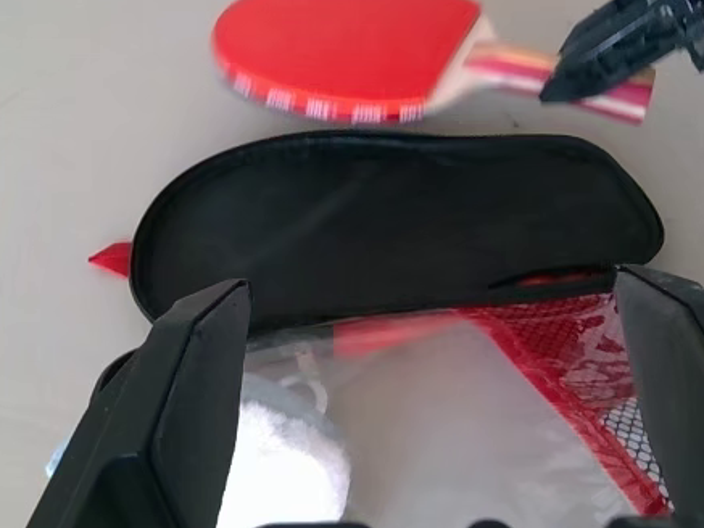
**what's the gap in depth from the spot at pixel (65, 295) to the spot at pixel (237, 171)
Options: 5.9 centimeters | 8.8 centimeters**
5.9 centimeters

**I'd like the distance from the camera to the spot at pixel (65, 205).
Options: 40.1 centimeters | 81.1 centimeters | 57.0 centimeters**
40.1 centimeters

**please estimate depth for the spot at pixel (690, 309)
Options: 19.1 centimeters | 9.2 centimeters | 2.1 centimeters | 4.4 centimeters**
9.2 centimeters

